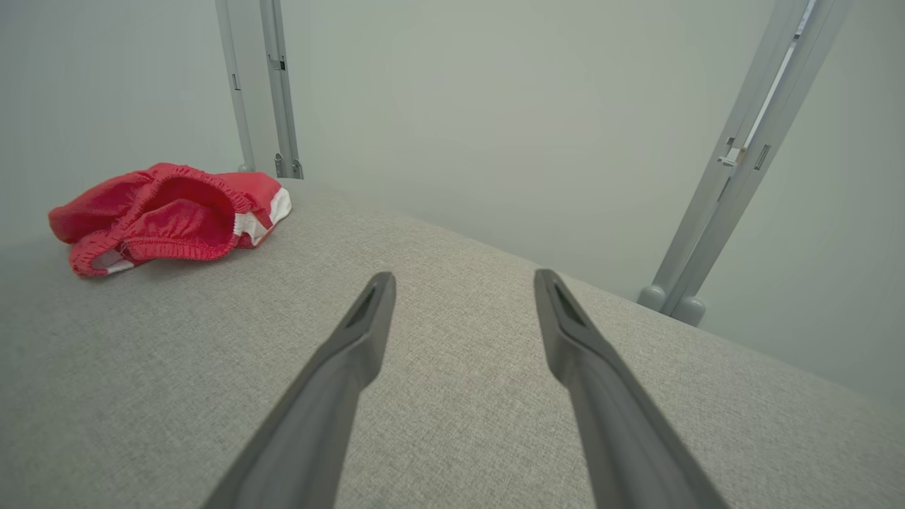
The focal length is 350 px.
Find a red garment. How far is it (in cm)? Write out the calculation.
Location: (171, 211)
Edge pixels: (163, 163), (176, 258)
Apparent size = √((176 - 163)² + (258 - 163)²) = 96 px
Real size ≈ 8.3 cm
Depth = focal length · real size / apparent size = 350 · 8.3 / 96 = 30.3 cm
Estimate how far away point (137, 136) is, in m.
0.68
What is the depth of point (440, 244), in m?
0.40
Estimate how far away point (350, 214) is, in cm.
45.2
